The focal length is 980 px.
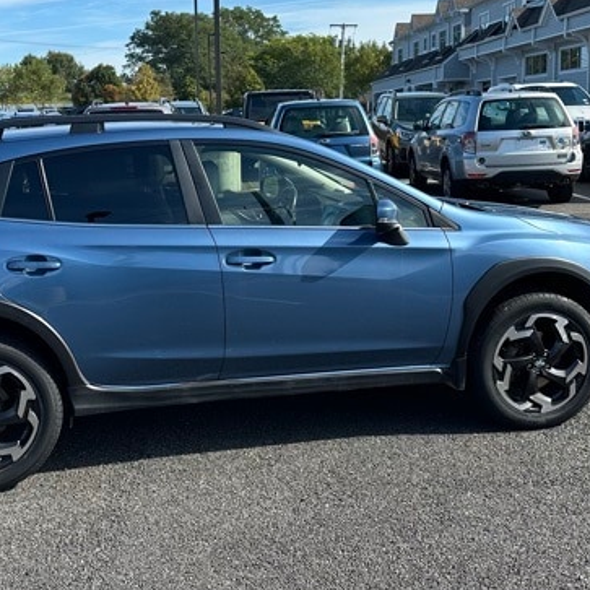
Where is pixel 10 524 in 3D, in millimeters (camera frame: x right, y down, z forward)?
(-1210, 975, 4142)

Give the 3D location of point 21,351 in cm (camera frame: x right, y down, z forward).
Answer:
(-123, 26, 437)

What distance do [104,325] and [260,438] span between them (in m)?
1.14

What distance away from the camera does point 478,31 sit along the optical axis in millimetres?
53715

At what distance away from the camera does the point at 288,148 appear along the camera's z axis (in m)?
4.91

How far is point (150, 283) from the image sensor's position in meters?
4.48

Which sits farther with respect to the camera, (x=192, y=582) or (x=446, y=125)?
(x=446, y=125)

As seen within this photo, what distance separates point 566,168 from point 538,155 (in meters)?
0.45

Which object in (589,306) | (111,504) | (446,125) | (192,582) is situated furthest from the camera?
(446,125)

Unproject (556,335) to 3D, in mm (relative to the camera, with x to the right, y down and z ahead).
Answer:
(1326, 203, 5131)

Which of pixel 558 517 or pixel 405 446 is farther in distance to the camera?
pixel 405 446

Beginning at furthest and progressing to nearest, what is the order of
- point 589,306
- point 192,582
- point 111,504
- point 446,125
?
point 446,125, point 589,306, point 111,504, point 192,582

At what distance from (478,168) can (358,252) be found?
390 inches

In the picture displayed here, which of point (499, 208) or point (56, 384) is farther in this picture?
point (499, 208)

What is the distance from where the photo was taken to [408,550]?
12.8 feet

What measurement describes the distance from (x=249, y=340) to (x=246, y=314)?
130 millimetres

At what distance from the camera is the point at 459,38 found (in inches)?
2384

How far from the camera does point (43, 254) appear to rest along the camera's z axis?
4365mm

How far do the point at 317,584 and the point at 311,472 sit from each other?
106 centimetres

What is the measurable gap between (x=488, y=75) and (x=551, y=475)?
162 ft

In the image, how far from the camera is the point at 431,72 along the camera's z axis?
5946 cm

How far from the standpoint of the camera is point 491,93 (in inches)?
582

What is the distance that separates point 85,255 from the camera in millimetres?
4415
